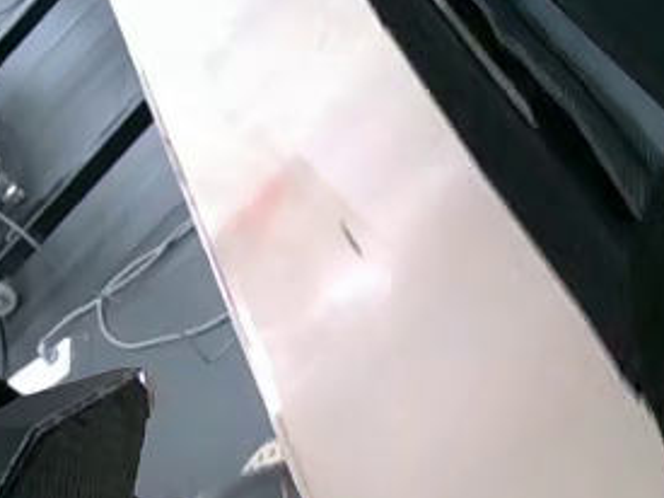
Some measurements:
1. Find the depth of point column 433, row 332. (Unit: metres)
0.158 metres
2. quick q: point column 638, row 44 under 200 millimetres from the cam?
Yes
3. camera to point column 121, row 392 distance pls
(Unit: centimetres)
9.5 centimetres
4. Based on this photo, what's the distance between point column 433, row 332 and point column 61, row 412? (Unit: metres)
0.086 metres
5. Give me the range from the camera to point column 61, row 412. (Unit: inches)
3.2 inches
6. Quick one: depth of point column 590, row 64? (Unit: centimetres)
11.6 centimetres
